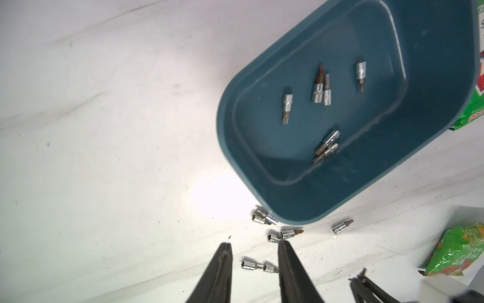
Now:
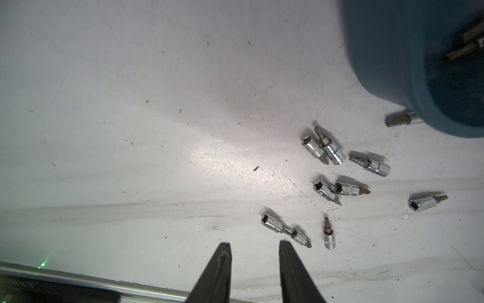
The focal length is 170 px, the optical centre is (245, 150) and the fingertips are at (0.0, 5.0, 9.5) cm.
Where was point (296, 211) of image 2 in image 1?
[262, 253]
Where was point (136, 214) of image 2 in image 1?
[162, 282]
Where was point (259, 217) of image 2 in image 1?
[240, 263]
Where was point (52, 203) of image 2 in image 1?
[109, 289]
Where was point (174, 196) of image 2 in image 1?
[183, 265]
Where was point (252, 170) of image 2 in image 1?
[228, 238]
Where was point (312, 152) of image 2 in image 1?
[259, 222]
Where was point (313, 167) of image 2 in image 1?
[264, 227]
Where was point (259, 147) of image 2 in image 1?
[228, 226]
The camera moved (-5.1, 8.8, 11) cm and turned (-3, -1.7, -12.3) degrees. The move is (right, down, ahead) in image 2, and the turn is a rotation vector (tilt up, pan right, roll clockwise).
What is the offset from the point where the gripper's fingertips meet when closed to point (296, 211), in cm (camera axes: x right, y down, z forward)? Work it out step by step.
Match in image 1: (262, 253)
Lens distortion: small
Without the rotation = (262, 253) rotated by (3, 1.7, 12.3) degrees = (246, 243)
Shift in x = 246 - 296 = -50 px
Pixels from centre = 246 - 245 = 1 px
Depth = (focal length * move right - pixels from centre * move ahead) / shift = (170 * (-5.1) - 1 * 11) / (-50) = (-867 - 11) / (-50) = -878 / (-50) = 17.6 cm
Right of the camera ~ 5.3 cm
Down from the camera ~ 5.9 cm
From the fingertips = (right, down, depth) - fingertips = (5.3, 5.9, 17.6) - (0.0, 5.0, 9.5) = (5.3, 0.9, 8.1) cm
If I closed now, would that point be between the fingertips? no
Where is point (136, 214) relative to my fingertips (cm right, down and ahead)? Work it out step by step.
Match in image 1: (162, 282)
Lens distortion: small, but non-square pixels can throw off triangulation
Depth by eye ~ 16.9 cm
Right of the camera ~ -10.9 cm
Down from the camera ~ 5.9 cm
From the fingertips = (right, down, depth) - fingertips = (-10.9, 5.9, 16.9) - (0.0, 5.0, 9.5) = (-10.9, 0.9, 7.4) cm
If I closed now, would that point be between the fingertips? no
